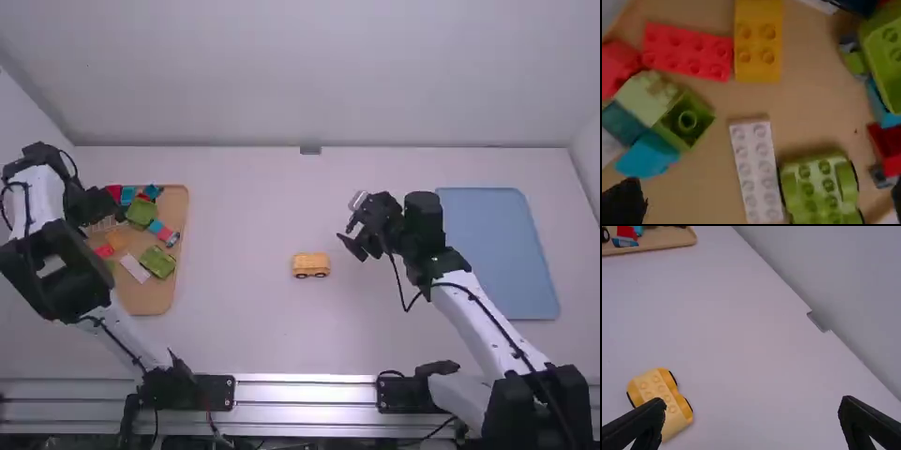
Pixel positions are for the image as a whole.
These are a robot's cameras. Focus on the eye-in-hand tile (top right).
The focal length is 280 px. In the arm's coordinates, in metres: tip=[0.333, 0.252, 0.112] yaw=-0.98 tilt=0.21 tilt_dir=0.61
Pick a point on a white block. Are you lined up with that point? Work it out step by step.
White block: pixel (756, 173)
Where the gripper would land: (770, 92)
Error right in the image ≈ -0.012 m
Error up in the image ≈ -0.068 m
Image right, in the arm's axes = (cos(yaw), sin(yaw)) = (cos(-0.98), sin(-0.98)) = (0.557, -0.830)
Image up, in the arm's axes = (-sin(yaw), cos(yaw)) = (0.830, 0.557)
Move = error right * image right + error up * image up = -0.012 * (0.557, -0.830) + (-0.068) * (0.830, 0.557) = (-0.063, -0.028) m
Goal = tip + move = (0.333, 0.252) + (-0.063, -0.028) = (0.270, 0.224) m
Distance to move = sqrt((-0.063)^2 + (-0.028)^2) = 0.069 m
Lined up (within 0.02 m)? 0.069 >= 0.02, so no
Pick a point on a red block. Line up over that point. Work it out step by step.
Red block: pixel (688, 50)
Where the gripper would land: (770, 92)
Error right in the image ≈ -0.058 m
Error up in the image ≈ 0.035 m
Image right, in the arm's axes = (cos(yaw), sin(yaw)) = (cos(-0.98), sin(-0.98)) = (0.557, -0.830)
Image up, in the arm's axes = (-sin(yaw), cos(yaw)) = (0.830, 0.557)
Move = error right * image right + error up * image up = -0.058 * (0.557, -0.830) + 0.035 * (0.830, 0.557) = (-0.003, 0.068) m
Goal = tip + move = (0.333, 0.252) + (-0.003, 0.068) = (0.330, 0.320) m
Distance to move = sqrt((-0.003)^2 + 0.068^2) = 0.068 m
Already lined up (within 0.02 m)? 0.068 >= 0.02, so no
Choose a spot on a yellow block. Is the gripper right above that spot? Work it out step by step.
Yellow block: pixel (757, 39)
Where the gripper would land: (770, 92)
Error right in the image ≈ -0.008 m
Error up in the image ≈ 0.044 m
Image right, in the arm's axes = (cos(yaw), sin(yaw)) = (cos(-0.98), sin(-0.98)) = (0.557, -0.830)
Image up, in the arm's axes = (-sin(yaw), cos(yaw)) = (0.830, 0.557)
Move = error right * image right + error up * image up = -0.008 * (0.557, -0.830) + 0.044 * (0.830, 0.557) = (0.032, 0.031) m
Goal = tip + move = (0.333, 0.252) + (0.032, 0.031) = (0.365, 0.283) m
Distance to move = sqrt(0.032^2 + 0.031^2) = 0.045 m
Lined up (within 0.02 m)? 0.045 >= 0.02, so no
